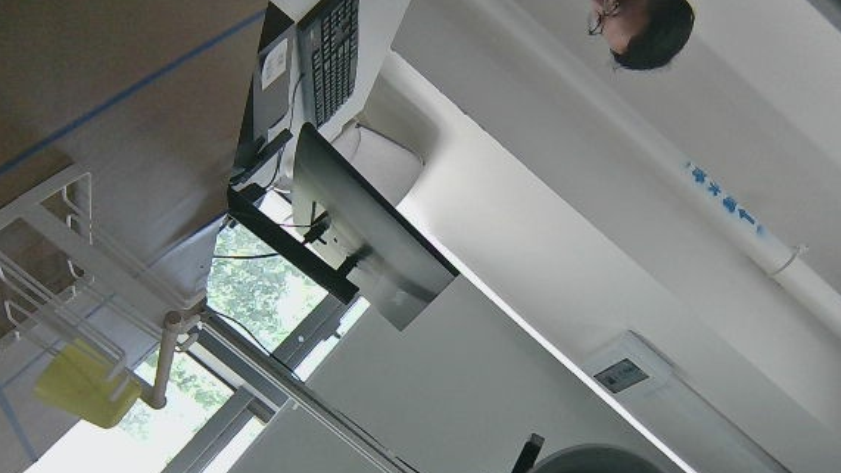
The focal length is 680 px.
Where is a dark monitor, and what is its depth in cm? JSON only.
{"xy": [357, 232], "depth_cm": 113.4}
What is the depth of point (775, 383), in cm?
243.9
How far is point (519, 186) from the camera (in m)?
2.43
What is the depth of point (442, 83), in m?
2.33
